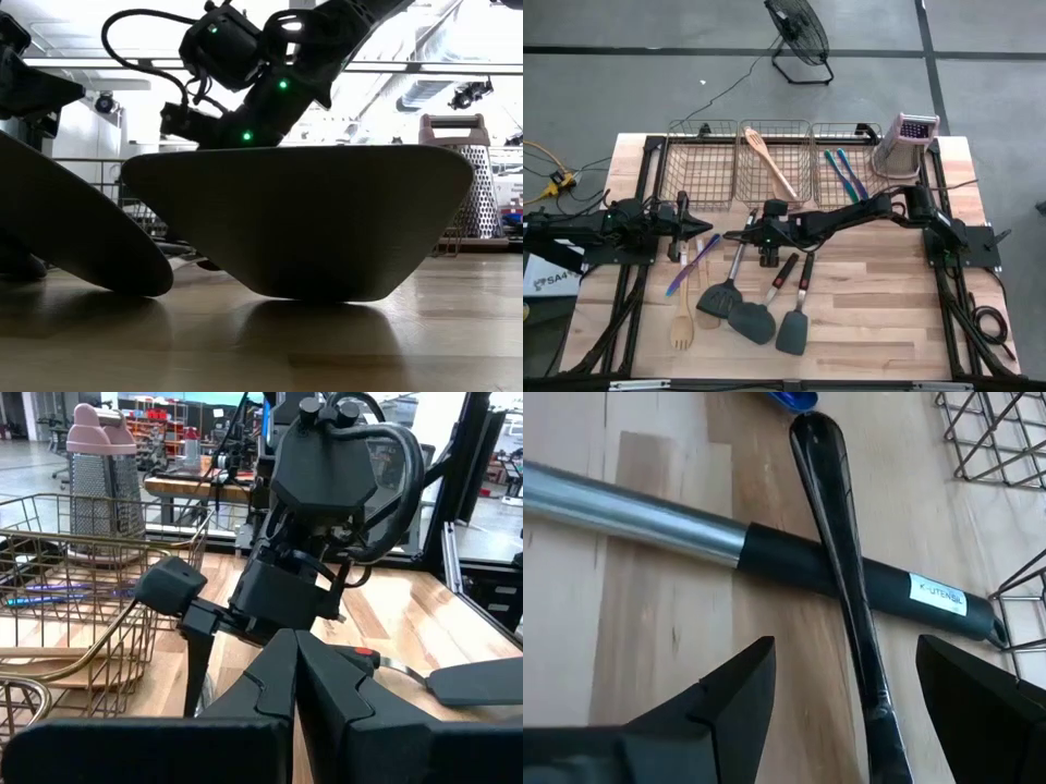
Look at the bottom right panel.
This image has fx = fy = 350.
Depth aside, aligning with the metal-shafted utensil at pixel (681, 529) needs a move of 5 cm left and 3 cm up.
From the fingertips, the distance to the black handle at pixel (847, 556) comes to 3 cm.
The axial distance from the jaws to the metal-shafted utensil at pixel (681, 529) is 1 cm.
